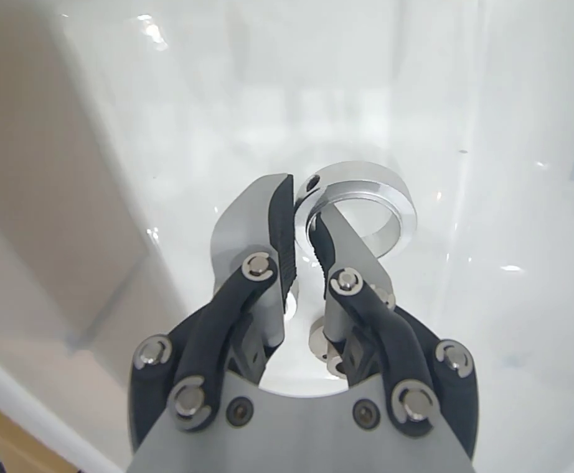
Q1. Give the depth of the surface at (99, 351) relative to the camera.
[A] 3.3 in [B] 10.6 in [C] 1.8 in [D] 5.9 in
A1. [D] 5.9 in

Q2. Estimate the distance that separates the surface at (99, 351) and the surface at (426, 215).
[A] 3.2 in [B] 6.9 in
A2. [B] 6.9 in

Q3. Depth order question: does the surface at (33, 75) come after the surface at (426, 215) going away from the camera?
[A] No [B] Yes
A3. [A] No

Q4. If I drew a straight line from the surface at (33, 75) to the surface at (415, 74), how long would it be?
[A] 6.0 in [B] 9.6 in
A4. [A] 6.0 in

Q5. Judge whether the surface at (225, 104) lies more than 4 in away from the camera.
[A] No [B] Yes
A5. [B] Yes

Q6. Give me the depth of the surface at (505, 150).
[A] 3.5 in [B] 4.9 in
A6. [B] 4.9 in

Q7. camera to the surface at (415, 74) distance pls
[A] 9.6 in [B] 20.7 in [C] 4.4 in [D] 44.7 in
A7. [C] 4.4 in

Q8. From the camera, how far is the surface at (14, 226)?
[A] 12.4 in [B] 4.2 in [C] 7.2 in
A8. [B] 4.2 in

